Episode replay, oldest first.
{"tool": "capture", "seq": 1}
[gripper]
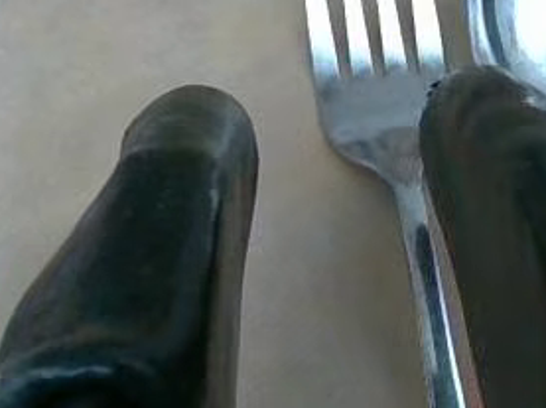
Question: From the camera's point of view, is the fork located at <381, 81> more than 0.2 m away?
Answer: no

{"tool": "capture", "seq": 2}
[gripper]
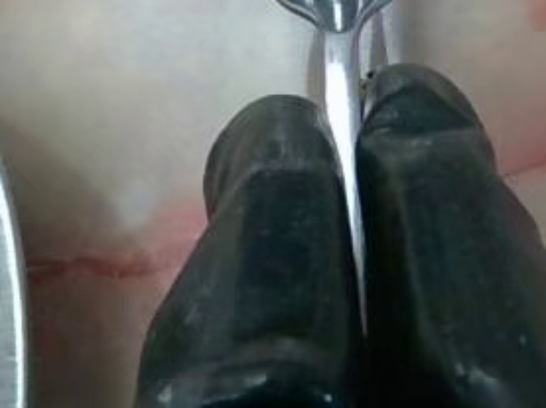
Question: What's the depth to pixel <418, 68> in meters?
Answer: 0.117 m

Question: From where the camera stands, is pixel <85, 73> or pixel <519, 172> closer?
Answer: pixel <519, 172>

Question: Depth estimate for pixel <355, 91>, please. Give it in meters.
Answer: 0.118 m

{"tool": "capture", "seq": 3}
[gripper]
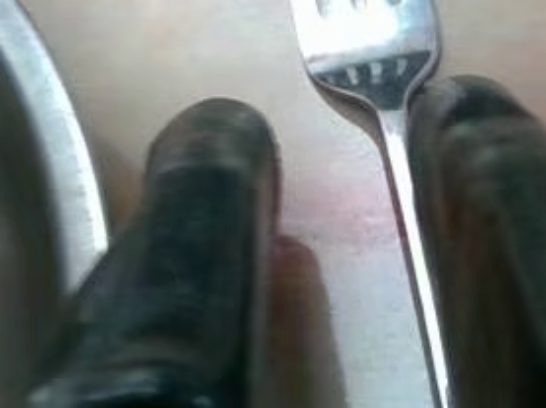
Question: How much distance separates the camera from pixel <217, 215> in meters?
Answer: 0.077 m

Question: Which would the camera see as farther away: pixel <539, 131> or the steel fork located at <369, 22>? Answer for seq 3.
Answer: the steel fork located at <369, 22>

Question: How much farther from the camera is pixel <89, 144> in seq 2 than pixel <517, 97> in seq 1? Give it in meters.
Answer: 0.034 m

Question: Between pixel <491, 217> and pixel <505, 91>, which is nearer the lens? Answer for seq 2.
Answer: pixel <491, 217>

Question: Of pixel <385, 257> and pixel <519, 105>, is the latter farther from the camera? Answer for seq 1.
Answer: no

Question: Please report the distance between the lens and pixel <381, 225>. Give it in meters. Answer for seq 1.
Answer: 0.123 m

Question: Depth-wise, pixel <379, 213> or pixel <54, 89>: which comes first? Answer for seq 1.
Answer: pixel <379, 213>

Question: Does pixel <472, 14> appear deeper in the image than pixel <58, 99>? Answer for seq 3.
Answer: yes

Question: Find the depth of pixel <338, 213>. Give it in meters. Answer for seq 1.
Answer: 0.125 m

